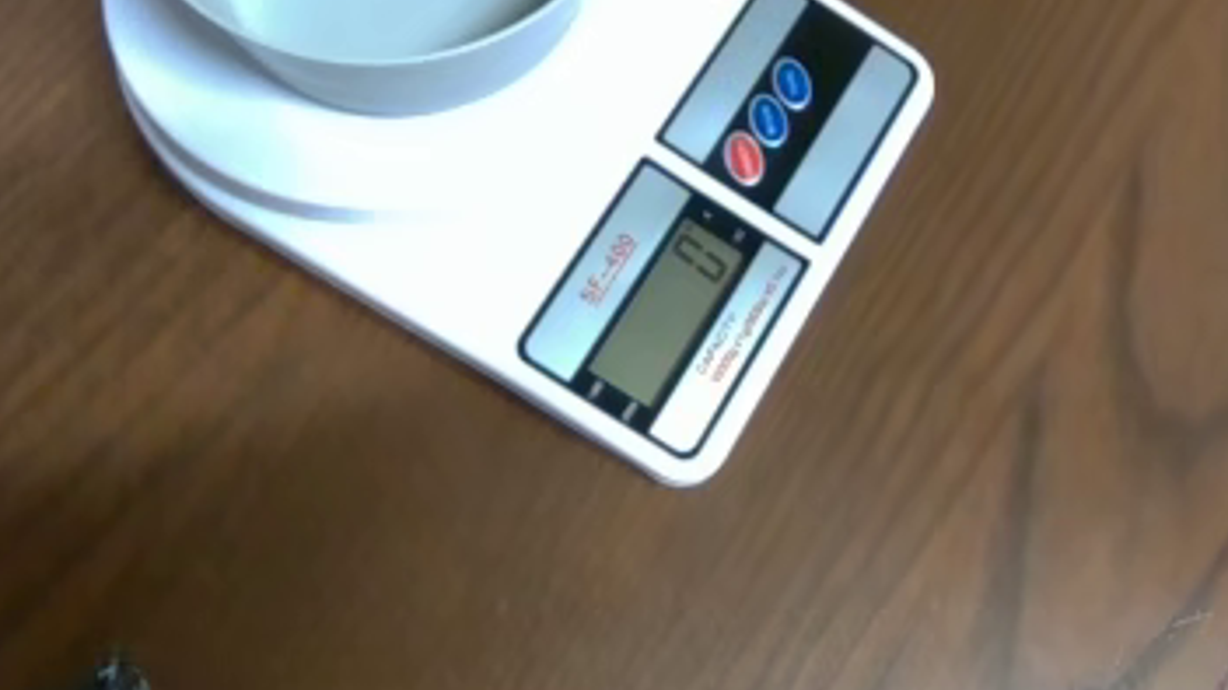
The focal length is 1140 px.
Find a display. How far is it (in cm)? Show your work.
Position in the image: (683, 288)
Opposite edges: (619, 387), (715, 236)
Span in pixels = √((715 - 619)² + (387 - 236)²) = 179 px
Physical span ≈ 5.1 cm
Distance from the camera = focal length · physical span / span in pixels = 1140 · 5.1 / 179 = 32.5 cm
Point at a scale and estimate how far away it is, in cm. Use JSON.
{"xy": [596, 222], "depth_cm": 31.2}
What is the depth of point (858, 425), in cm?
32.5
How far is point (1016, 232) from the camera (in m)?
0.350
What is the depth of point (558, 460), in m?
0.313
